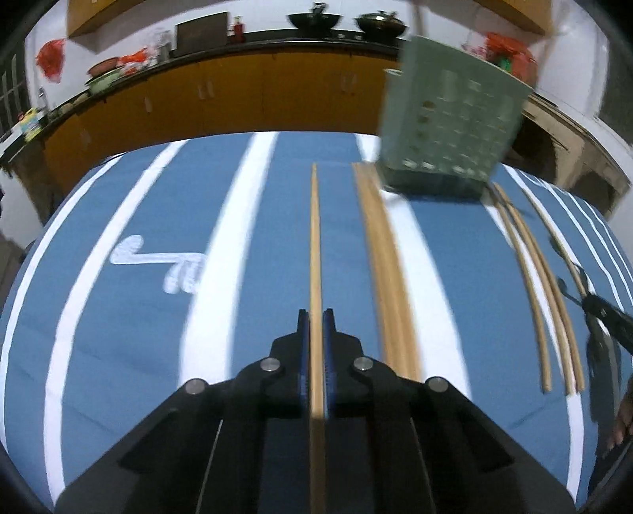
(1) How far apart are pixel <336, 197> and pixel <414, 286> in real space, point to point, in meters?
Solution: 0.101 m
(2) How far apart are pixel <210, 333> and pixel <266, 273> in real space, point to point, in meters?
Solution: 0.052 m
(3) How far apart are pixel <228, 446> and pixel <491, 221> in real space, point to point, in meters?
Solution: 0.269 m
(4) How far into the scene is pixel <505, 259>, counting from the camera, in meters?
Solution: 0.169 m
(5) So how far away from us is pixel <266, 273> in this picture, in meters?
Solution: 0.153 m
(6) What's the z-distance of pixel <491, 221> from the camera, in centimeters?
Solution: 20.1 cm
